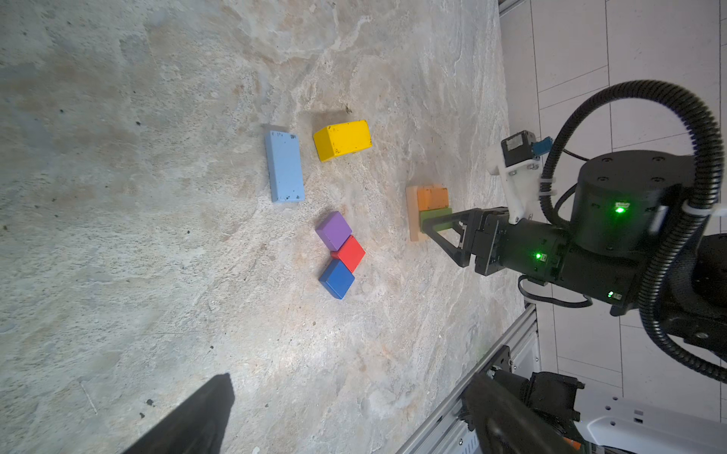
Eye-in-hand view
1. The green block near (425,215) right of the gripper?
yes
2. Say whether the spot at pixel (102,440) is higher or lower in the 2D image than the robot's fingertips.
lower
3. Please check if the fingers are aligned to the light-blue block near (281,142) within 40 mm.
no
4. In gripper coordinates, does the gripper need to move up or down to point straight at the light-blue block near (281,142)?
up
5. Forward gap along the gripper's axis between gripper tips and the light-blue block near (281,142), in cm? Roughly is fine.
19 cm
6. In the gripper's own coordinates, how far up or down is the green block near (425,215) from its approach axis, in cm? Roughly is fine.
4 cm down
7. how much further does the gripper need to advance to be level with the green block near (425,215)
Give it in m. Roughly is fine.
0.28 m
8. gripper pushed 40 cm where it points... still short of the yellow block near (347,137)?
no
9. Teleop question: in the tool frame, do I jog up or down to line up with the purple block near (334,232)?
down
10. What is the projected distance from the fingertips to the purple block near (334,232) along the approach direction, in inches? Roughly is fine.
7 in
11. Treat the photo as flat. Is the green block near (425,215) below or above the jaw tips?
above
